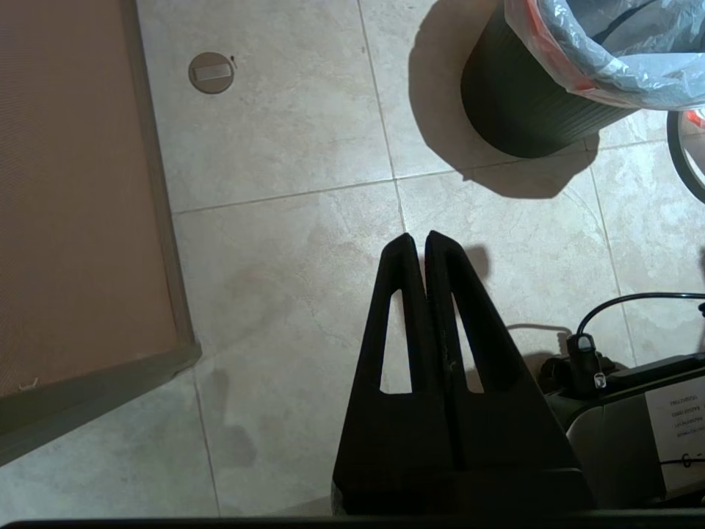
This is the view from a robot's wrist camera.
front-most of the point at 173,89, the bin located at 525,110 ... The bin located at 525,110
depth to the point at 203,267 ... 64.6 centimetres
the point at 88,167 compared to the point at 243,438, nearer ... The point at 88,167
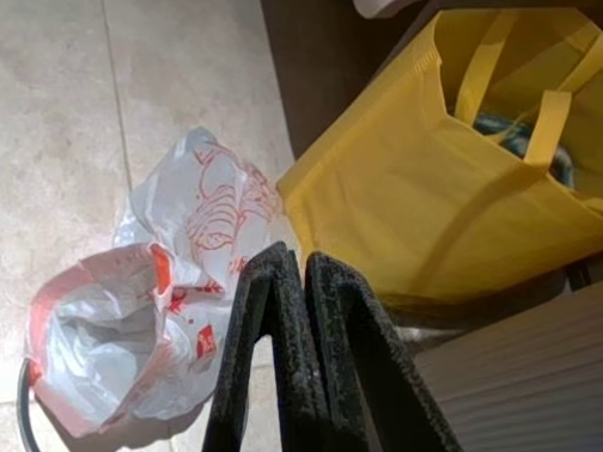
front-most of the yellow tote bag located at 495,159, the point at 328,85 ... The yellow tote bag located at 495,159
depth to the point at 254,60 ... 102.7 centimetres
the point at 274,123 compared to the point at 8,291, nearer ... The point at 8,291
